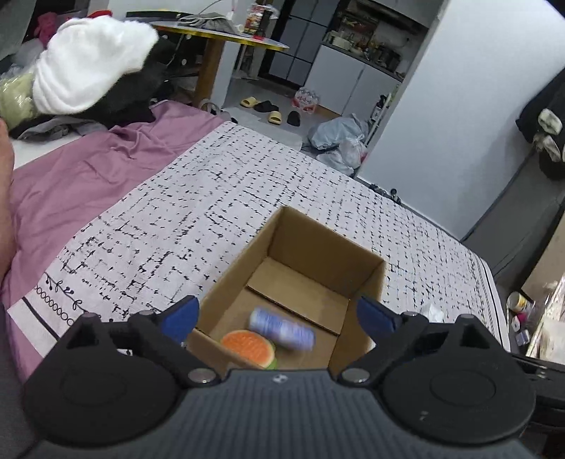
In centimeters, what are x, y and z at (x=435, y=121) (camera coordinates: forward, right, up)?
(122.0, 90.7, 66.0)

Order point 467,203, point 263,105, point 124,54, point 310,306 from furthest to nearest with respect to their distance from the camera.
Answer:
point 263,105 → point 467,203 → point 124,54 → point 310,306

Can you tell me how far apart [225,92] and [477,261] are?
6.241 ft

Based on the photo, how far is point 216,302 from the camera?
9.88 inches

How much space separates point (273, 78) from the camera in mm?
2938

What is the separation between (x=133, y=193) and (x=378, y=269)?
0.414m

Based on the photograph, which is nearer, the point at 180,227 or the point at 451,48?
the point at 180,227

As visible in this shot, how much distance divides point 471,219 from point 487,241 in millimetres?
255

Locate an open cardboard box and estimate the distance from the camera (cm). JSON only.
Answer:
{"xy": [282, 240], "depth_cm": 36.5}

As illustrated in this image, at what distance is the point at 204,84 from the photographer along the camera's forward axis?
3.018ft

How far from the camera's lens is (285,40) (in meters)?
2.563

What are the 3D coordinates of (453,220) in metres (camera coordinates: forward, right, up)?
(1.521, 1.200, 0.109)

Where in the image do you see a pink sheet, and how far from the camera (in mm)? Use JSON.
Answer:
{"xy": [71, 184], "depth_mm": 367}

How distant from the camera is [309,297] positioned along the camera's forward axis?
359 mm

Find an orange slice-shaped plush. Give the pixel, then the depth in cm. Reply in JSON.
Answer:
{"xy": [247, 347], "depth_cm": 25.3}

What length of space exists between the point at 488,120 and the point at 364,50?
1.768m

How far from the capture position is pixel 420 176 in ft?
4.789

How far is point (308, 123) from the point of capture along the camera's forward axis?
2.204 metres

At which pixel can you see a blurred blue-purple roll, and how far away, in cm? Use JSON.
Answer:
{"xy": [282, 330], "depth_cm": 27.9}

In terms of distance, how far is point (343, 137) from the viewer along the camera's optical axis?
1.648 m

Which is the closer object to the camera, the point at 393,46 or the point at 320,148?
the point at 320,148
